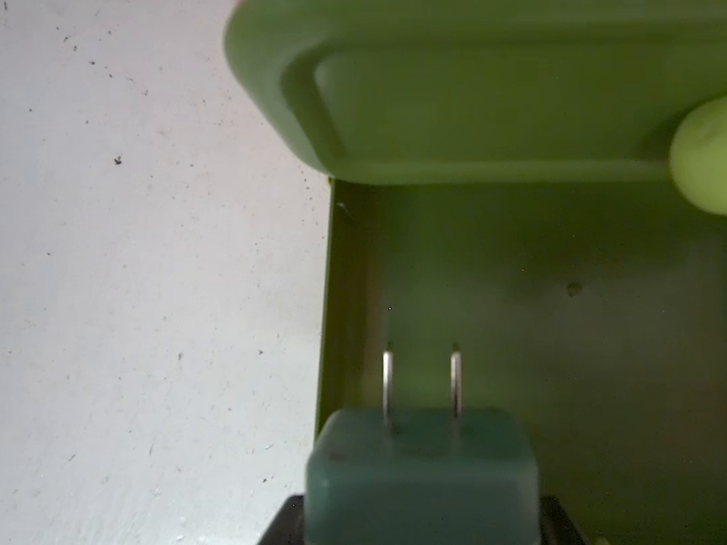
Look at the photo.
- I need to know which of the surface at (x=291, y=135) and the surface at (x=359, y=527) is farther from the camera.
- Probably the surface at (x=291, y=135).
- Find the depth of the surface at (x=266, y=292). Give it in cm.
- That's 21.2 cm.
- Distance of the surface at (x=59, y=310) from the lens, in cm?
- The camera is 22.6 cm from the surface at (x=59, y=310).
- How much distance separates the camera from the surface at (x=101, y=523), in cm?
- That's 20.7 cm.
